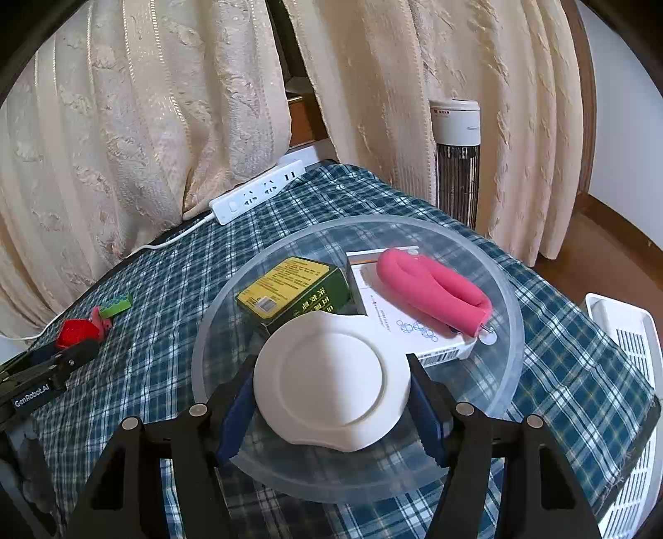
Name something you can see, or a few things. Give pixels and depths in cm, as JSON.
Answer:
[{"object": "pink foam roller", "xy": [431, 285], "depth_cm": 13.9}, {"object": "tower fan", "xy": [456, 157], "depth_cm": 45.0}, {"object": "round white disc", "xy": [327, 377], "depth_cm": 10.4}, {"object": "white power strip", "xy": [257, 192], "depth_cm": 40.8}, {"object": "dark green box", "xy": [294, 294], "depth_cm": 16.7}, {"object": "white box", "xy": [414, 336], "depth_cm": 14.1}]

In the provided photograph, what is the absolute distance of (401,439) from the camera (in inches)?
4.92

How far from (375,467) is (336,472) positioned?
0.02 metres

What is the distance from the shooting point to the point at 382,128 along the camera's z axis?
426 mm

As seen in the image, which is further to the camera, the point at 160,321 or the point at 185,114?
the point at 185,114

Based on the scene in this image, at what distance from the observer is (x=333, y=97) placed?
406 mm

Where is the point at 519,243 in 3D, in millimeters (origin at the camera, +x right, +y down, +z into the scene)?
(861, -225, 940)

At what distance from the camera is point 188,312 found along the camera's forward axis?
0.827ft

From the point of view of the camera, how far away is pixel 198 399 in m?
0.14

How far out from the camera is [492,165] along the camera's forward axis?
1.915 ft

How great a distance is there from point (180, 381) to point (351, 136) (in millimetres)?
529

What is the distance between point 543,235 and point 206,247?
1362 mm

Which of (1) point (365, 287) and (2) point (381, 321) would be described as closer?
(2) point (381, 321)

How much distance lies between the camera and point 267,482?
92 millimetres

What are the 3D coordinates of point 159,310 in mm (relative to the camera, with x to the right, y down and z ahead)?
(-222, 24, 272)

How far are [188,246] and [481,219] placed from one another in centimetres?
83.8

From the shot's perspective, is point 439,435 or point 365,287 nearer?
point 439,435

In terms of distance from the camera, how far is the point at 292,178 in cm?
43.5
